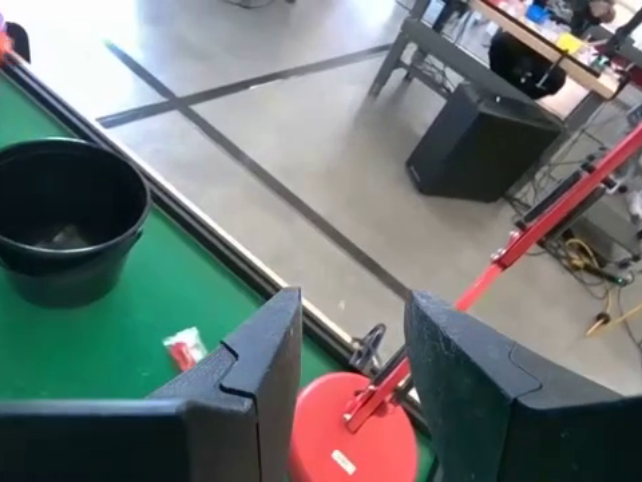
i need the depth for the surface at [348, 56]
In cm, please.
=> 324.6
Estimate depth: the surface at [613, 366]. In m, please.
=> 2.078
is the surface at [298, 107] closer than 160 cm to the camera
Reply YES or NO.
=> NO
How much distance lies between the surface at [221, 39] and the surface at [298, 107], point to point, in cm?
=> 72.5
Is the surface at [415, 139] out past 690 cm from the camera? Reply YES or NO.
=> NO
